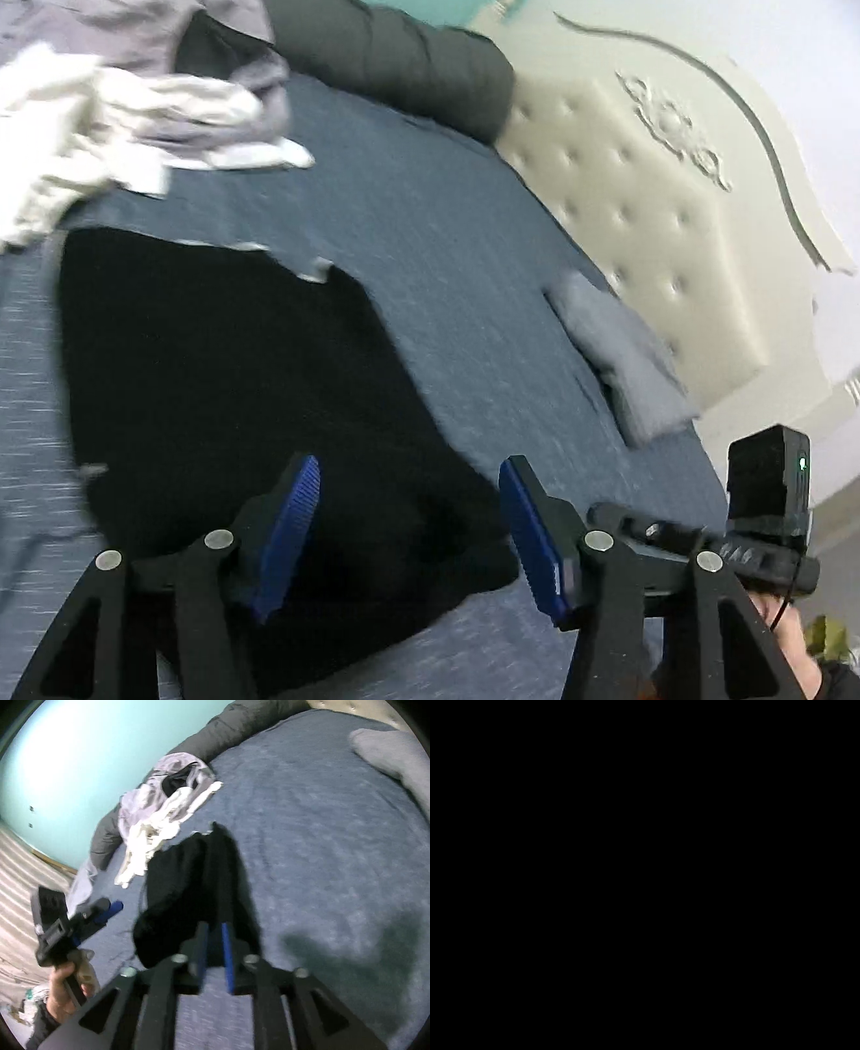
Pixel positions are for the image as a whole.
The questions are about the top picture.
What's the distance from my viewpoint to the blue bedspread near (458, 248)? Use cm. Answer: 55.4 centimeters or so.
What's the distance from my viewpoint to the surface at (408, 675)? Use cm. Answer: 19.0 centimeters or so.
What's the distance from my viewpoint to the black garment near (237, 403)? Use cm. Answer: 21.8 centimeters or so.
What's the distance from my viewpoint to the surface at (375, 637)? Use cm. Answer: 19.2 centimeters or so.
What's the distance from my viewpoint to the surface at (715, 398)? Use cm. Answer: 68.2 centimeters or so.
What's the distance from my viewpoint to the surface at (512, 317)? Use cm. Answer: 52.5 centimeters or so.
